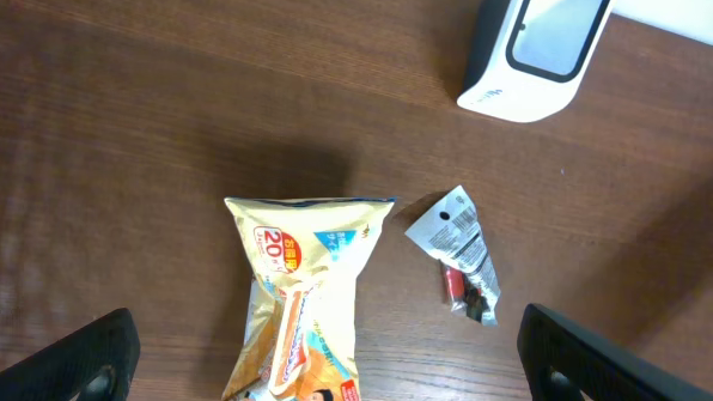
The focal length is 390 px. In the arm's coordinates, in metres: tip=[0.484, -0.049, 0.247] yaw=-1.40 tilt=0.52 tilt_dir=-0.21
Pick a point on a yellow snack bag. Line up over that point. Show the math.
Yellow snack bag: at (310, 237)
Spot straight below the gripper: (276, 244)
Offset right in the picture ≈ 0.025 m
Offset up in the picture ≈ 0.005 m
Picture right, in the arm's axes = (cos(yaw), sin(yaw)) = (cos(-1.40), sin(-1.40)) = (0.170, -0.985)
Picture up, in the arm's axes = (-sin(yaw), cos(yaw)) = (0.985, 0.170)
Move = offset right × picture right + offset up × picture up = 0.025 × (0.170, -0.985) + 0.005 × (0.985, 0.170) = (0.009, -0.024) m
New position = tip + move = (0.484, -0.049) + (0.009, -0.024) = (0.493, -0.073) m
Length of the move = √(0.009² + (-0.024)²) = 0.026 m
Lined up before moving (within 0.02 m)? 0.026 ≥ 0.02, so no
